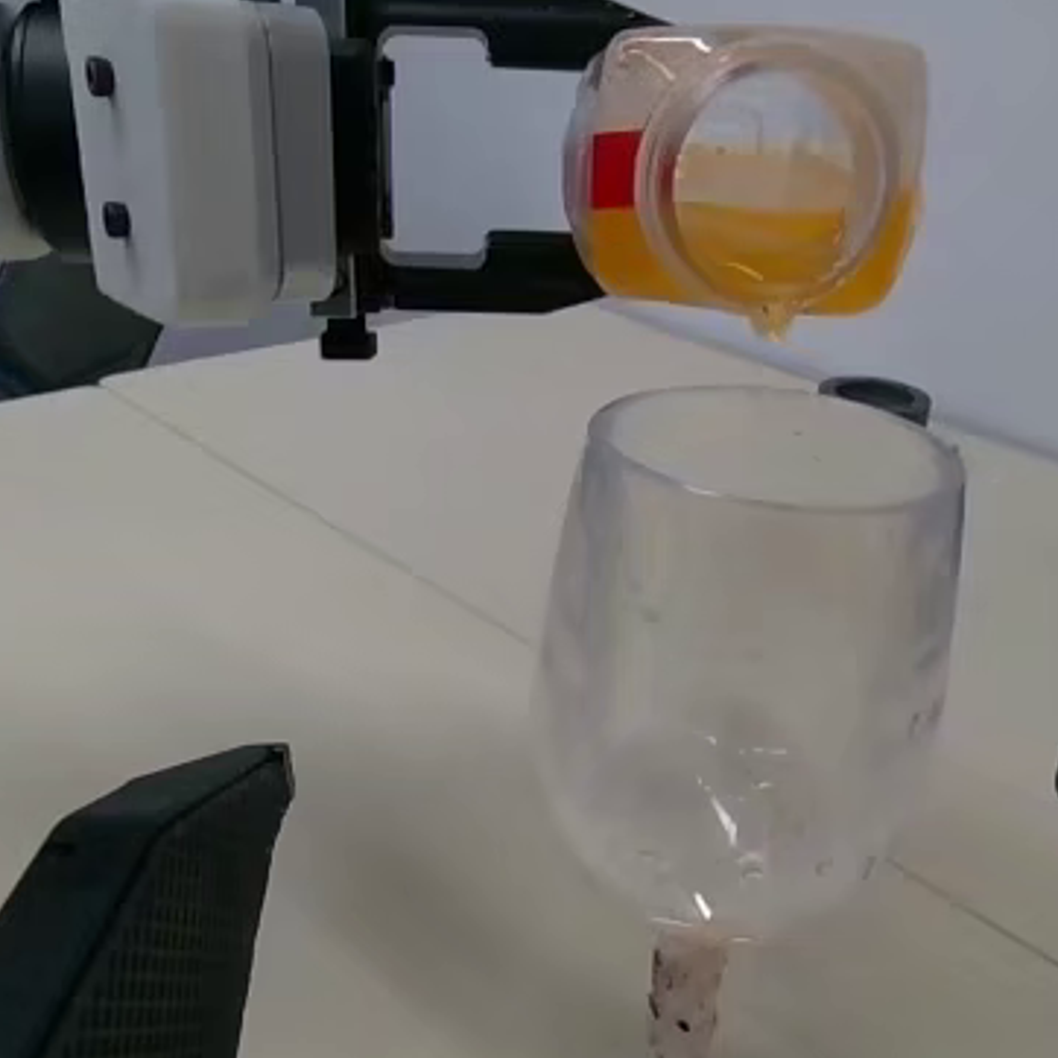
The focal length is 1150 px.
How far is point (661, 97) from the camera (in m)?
0.168
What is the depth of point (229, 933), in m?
0.086
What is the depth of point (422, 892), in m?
0.324
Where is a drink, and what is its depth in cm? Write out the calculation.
Location: (770, 246)
Opposite edges: (566, 162), (918, 194)
Size in the image = √((918 - 566)² + (194 - 162)²) = 353 px
Physical size ≈ 5.4 cm
Distance from the camera = focal length × physical size / size in the image = 1150 × 5.4 / 353 = 17.6 cm
